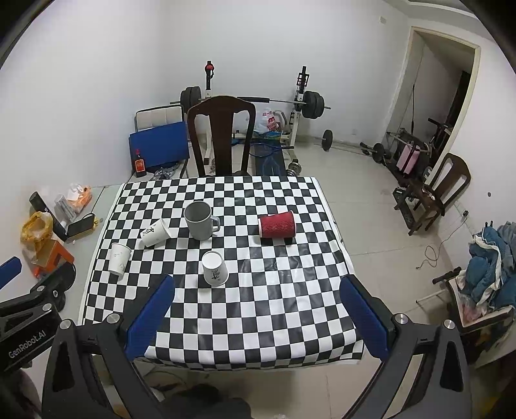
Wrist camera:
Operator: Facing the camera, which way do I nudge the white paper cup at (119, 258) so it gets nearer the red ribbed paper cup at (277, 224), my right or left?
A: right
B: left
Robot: B
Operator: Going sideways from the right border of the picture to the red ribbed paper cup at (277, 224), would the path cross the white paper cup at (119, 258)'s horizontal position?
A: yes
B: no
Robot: B
